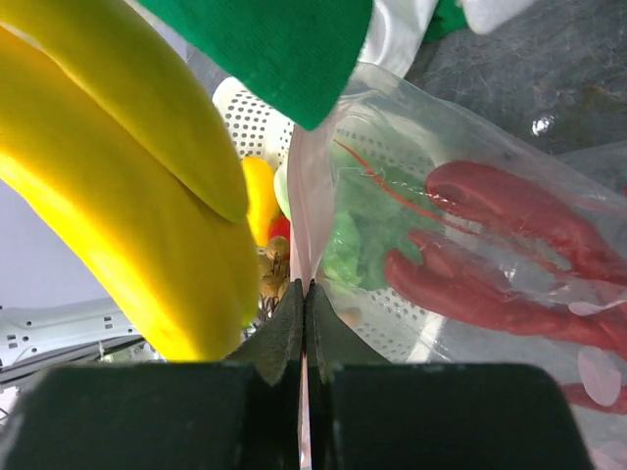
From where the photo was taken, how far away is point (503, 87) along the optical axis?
0.938 feet

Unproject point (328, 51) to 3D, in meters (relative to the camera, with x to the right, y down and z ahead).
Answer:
(0.004, -0.041, 0.084)

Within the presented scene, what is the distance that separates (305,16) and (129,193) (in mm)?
66

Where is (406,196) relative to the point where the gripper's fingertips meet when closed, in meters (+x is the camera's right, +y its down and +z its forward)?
(0.081, -0.054, 0.171)

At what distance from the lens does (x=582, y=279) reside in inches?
10.53

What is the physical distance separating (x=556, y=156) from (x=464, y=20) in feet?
0.405

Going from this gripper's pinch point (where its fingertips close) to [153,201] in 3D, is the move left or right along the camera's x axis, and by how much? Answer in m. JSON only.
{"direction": "left", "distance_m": 0.045}

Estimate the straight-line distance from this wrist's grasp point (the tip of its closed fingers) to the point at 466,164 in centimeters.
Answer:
22.0

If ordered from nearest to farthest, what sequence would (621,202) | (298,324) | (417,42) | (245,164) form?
1. (298,324)
2. (621,202)
3. (417,42)
4. (245,164)

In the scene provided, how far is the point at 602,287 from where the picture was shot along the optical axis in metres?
0.260

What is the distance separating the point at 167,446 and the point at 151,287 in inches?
3.67

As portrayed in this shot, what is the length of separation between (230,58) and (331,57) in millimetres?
23

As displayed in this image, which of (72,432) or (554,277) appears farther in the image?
(554,277)

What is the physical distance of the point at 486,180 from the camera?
300 mm

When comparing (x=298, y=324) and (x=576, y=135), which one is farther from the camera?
(x=576, y=135)

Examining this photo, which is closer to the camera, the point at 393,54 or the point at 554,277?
the point at 554,277

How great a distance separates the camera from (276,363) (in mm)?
74

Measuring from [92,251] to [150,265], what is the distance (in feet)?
0.053

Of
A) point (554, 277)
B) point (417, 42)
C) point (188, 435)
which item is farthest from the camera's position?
point (417, 42)

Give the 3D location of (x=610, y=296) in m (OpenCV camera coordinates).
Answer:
(0.204, 0.041, 0.258)

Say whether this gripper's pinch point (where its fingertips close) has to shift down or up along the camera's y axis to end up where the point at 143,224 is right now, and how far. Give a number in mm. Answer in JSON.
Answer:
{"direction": "up", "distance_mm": 24}

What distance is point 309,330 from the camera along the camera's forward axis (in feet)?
0.323

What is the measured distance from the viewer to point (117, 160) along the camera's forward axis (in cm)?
10.4

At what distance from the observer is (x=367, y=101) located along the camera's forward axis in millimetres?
343

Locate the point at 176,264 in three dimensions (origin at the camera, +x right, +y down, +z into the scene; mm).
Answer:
(-43, 9, 121)

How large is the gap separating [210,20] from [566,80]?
0.897 feet

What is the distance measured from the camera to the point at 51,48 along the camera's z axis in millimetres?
90
